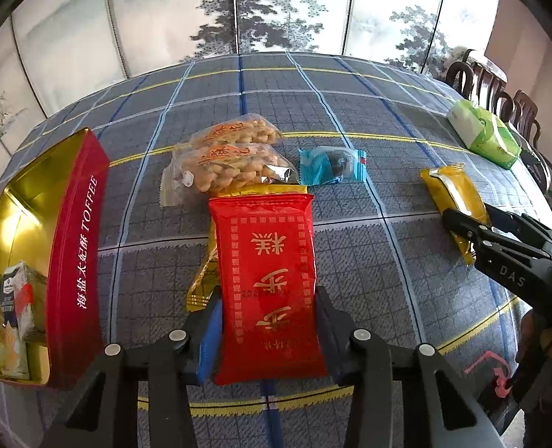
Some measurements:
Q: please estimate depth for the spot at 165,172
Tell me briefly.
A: That's 15.3 cm.
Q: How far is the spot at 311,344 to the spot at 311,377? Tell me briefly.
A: Around 2.6 cm, point to point.
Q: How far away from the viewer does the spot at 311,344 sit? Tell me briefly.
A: The spot at 311,344 sits about 10.0 cm away.
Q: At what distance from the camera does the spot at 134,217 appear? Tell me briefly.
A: It's 15.9 cm away.
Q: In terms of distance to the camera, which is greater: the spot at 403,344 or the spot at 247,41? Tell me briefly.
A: My answer is the spot at 247,41.
